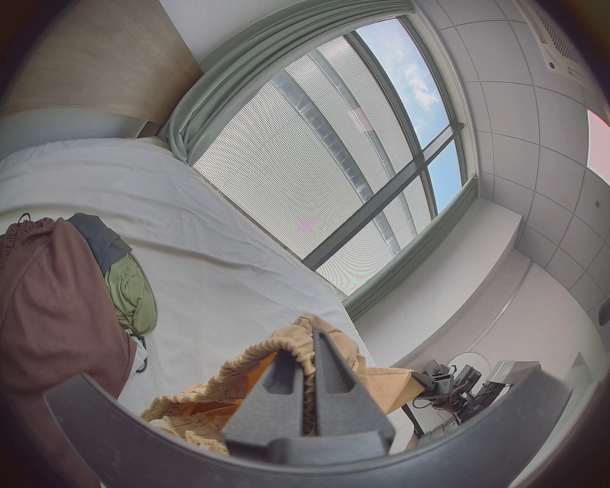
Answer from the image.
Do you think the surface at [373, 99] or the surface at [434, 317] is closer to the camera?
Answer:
The surface at [373, 99]
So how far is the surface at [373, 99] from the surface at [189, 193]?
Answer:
154.8 cm
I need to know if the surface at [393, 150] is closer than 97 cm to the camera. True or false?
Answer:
False
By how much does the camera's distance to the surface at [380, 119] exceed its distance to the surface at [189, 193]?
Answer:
48.7 cm
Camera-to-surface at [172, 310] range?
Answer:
27.9 cm
